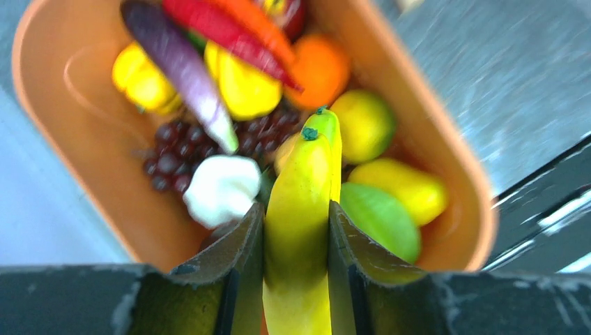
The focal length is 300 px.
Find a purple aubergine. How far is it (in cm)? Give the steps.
Position in the image: (163, 41)
Edge pixels: (171, 82), (202, 58)
Span in pixels = sqrt((202 - 171)^2 + (82 - 58)^2) = 39 px
True span: about 3.8 cm
Distance = focal length * true span / span in pixels = 300 * 3.8 / 39 = 29.2 cm
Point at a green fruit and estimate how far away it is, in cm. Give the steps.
Position in the image: (362, 111)
Edge pixels: (355, 89), (374, 158)
Span in pixels = sqrt((374 - 355)^2 + (158 - 89)^2) = 72 px
True span: about 7.2 cm
Distance = focal length * true span / span in pixels = 300 * 7.2 / 72 = 30.0 cm
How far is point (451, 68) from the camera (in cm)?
36.5
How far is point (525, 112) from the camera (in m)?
0.361
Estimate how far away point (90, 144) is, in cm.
28.3
